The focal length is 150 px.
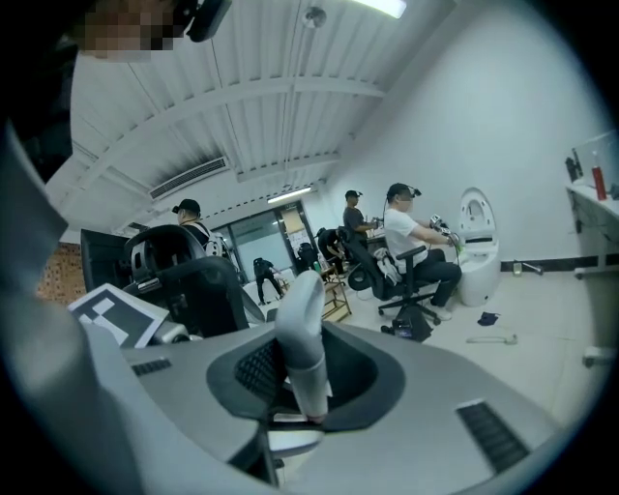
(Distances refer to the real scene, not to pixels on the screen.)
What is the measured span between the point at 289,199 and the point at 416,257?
4.208 m

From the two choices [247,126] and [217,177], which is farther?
[217,177]

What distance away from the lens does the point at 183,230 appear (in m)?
0.397

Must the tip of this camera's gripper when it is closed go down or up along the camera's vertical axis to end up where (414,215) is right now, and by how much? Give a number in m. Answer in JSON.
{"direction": "up", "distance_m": 0.529}

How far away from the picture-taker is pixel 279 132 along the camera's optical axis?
6.857ft

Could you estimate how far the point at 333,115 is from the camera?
200.0 cm

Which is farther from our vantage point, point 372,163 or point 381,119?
point 372,163

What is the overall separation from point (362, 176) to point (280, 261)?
3402 millimetres

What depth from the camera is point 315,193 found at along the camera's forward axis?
4656mm

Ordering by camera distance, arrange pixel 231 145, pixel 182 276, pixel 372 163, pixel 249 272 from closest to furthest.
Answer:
pixel 182 276 → pixel 231 145 → pixel 372 163 → pixel 249 272

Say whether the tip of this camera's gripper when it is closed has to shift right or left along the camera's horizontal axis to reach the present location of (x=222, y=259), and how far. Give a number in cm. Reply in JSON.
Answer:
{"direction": "left", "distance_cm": 26.1}

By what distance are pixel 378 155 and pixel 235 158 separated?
2.570m

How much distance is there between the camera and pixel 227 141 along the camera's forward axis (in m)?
1.832

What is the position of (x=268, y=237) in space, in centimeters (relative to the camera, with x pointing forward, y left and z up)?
(461.2, 126.7, 25.5)

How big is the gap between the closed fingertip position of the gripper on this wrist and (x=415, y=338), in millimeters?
951

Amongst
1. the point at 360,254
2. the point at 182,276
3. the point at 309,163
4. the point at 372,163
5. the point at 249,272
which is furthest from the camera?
the point at 249,272

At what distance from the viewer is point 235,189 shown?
3.318 meters

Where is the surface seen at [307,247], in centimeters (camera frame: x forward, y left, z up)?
(277.8, 1.0, -3.5)

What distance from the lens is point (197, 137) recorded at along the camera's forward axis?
148.0 cm

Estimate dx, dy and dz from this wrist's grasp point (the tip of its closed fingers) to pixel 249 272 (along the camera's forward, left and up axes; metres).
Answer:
(4.378, 1.886, -0.820)

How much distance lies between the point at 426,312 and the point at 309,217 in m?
4.014

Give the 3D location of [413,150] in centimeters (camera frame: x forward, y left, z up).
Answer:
(155.3, -147.8, 132.7)

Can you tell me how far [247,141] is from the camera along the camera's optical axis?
2014 millimetres

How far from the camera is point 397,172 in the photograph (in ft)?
6.467

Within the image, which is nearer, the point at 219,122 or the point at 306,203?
the point at 219,122

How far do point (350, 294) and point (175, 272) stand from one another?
2.474 metres

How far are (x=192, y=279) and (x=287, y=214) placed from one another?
4378 mm
